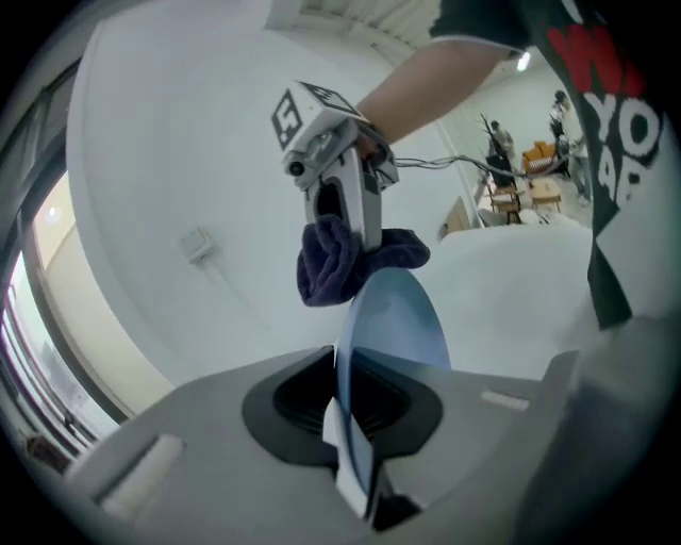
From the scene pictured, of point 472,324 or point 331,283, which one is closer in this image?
point 331,283

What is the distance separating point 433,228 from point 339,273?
0.905 meters

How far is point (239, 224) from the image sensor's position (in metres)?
0.436

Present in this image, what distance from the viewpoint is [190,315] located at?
1.209 feet

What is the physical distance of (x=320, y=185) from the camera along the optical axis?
154 mm

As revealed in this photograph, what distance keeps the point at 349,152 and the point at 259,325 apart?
0.517 meters

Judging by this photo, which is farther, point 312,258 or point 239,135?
point 239,135

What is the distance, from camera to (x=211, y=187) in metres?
0.385

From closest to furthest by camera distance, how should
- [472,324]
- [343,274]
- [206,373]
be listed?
[343,274]
[472,324]
[206,373]

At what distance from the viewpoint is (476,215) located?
1195 millimetres

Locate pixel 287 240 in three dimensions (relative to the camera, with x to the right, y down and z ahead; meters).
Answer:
(-0.160, -0.094, 0.505)

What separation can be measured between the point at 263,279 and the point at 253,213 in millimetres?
210

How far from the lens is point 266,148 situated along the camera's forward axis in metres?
0.452

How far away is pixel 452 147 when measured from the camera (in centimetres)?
97.4

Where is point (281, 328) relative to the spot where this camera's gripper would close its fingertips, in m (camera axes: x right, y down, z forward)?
(-0.193, 0.145, 0.391)

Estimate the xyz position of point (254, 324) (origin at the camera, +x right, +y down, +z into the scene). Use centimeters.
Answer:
(-26.1, 17.6, 46.2)

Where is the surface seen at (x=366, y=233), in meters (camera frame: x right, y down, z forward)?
(0.023, -0.028, 0.123)

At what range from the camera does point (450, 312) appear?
0.351 metres

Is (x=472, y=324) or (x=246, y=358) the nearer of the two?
(x=472, y=324)

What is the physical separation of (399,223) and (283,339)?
0.660 meters

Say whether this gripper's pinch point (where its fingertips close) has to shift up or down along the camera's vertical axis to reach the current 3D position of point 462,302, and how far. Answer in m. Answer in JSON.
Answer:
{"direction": "down", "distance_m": 0.036}

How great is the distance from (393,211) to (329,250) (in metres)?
0.645

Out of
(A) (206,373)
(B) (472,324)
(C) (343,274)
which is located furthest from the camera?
(A) (206,373)

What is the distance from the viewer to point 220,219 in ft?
1.341

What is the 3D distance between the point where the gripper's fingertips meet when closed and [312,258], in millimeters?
67

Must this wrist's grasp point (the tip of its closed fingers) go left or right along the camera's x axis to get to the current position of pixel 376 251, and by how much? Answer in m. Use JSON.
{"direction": "right", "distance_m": 0.024}

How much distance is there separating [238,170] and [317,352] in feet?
1.894
